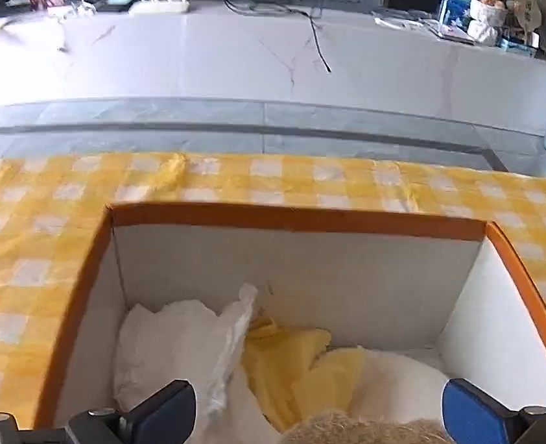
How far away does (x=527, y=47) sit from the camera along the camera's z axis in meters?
1.564

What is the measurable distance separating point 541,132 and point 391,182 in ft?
5.016

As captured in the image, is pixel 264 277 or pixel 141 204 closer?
pixel 141 204

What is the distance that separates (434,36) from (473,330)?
4.907 feet

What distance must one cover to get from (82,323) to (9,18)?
69.17 inches

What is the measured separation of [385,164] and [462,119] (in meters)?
1.307

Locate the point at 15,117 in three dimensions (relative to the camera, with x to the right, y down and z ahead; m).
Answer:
(-0.876, -0.369, 1.461)

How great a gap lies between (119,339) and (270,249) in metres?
0.096

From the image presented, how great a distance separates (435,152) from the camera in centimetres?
143.2

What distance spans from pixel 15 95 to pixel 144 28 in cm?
54.0

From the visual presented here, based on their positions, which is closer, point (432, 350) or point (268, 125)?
point (432, 350)

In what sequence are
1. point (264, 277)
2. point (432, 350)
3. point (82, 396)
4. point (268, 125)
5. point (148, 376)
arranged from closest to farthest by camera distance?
point (82, 396) → point (148, 376) → point (264, 277) → point (432, 350) → point (268, 125)

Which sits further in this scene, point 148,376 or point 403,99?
point 403,99

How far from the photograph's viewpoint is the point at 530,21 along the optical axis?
1.543 m

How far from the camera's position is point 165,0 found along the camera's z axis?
1536 millimetres

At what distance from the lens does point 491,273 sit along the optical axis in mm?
237

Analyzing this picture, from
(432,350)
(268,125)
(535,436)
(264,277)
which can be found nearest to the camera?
(535,436)

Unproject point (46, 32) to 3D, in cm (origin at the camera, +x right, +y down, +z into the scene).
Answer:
(-76.3, -64.5, 141.0)

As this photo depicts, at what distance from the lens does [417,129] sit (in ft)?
5.083

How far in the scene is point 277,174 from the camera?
47.2cm

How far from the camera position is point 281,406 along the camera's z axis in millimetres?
236

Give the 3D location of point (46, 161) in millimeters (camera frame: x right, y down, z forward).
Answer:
(-241, -68, 475)

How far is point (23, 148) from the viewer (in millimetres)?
1307
